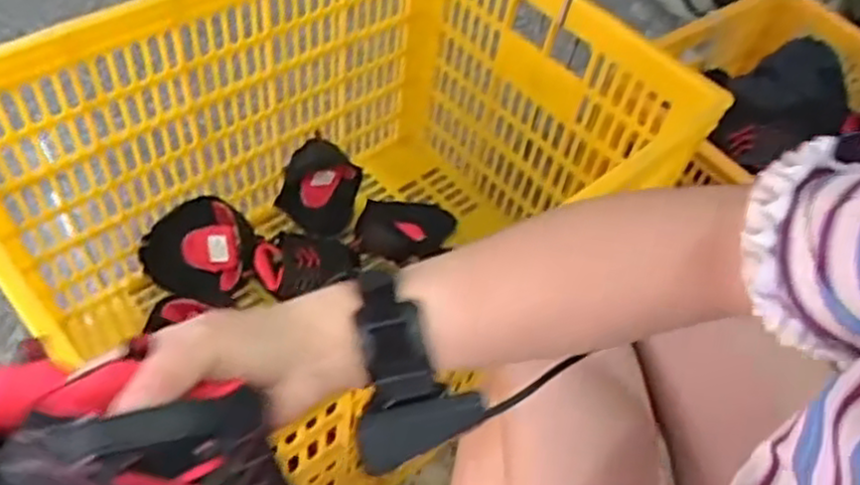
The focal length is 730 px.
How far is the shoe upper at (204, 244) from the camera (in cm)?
98.9
